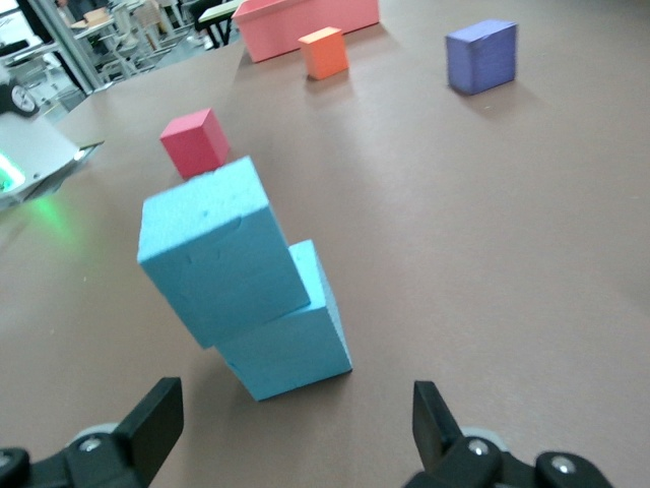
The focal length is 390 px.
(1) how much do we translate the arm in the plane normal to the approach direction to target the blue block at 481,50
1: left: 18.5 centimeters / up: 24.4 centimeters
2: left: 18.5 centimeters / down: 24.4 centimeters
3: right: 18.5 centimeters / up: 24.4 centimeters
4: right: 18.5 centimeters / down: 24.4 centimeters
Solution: 3: right: 18.5 centimeters / up: 24.4 centimeters
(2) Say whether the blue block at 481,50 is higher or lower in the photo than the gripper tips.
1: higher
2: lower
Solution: 1: higher
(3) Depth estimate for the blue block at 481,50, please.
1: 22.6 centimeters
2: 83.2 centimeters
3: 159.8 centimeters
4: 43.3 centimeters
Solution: 4: 43.3 centimeters
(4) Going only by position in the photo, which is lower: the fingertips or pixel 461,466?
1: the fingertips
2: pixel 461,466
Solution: 2: pixel 461,466
